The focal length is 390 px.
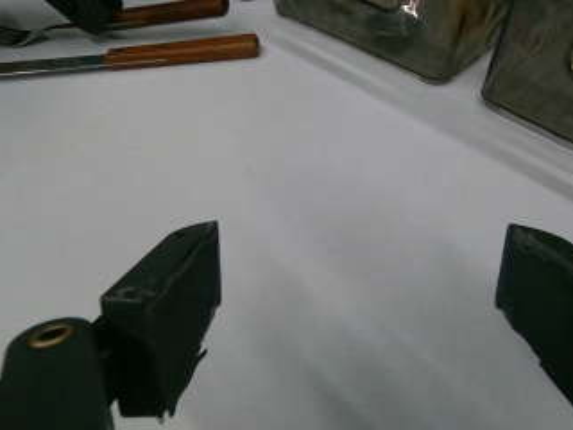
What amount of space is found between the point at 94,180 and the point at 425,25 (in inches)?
7.31

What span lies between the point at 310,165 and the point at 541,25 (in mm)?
116

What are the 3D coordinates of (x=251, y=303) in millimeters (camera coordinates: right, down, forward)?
(-13, 33, 146)

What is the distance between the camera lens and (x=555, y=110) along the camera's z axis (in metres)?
0.168

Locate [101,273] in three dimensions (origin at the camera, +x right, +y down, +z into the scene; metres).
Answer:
(-0.074, 0.024, 0.163)

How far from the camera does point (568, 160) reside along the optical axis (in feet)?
0.553

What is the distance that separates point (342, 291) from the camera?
143 mm

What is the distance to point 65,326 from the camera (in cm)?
6.6

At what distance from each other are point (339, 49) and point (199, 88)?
0.091 meters

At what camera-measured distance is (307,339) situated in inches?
5.27

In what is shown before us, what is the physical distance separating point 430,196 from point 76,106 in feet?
0.686

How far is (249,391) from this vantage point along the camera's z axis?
0.414 feet

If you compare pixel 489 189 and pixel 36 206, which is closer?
pixel 489 189

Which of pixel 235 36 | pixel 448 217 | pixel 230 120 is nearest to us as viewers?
pixel 448 217

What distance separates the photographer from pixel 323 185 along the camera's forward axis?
0.177 meters

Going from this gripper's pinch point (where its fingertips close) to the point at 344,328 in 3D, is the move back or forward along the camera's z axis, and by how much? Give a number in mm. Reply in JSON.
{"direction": "forward", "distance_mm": 23}

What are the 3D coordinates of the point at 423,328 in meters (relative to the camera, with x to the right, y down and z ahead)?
(0.047, 0.039, 0.130)

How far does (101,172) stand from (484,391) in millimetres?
191

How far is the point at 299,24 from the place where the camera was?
27.3 cm

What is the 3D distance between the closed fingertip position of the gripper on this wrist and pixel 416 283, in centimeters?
4.6

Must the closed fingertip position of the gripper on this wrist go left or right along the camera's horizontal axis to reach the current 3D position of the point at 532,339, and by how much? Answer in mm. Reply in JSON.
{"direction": "right", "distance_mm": 35}

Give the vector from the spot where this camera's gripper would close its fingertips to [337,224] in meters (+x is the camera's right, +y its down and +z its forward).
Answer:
(0.003, -0.004, 0.051)

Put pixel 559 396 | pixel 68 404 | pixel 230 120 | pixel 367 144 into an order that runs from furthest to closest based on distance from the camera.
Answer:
pixel 230 120
pixel 367 144
pixel 559 396
pixel 68 404

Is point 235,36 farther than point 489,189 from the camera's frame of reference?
Yes

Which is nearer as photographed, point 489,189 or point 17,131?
point 489,189

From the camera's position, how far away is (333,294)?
143 mm

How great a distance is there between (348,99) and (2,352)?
189mm
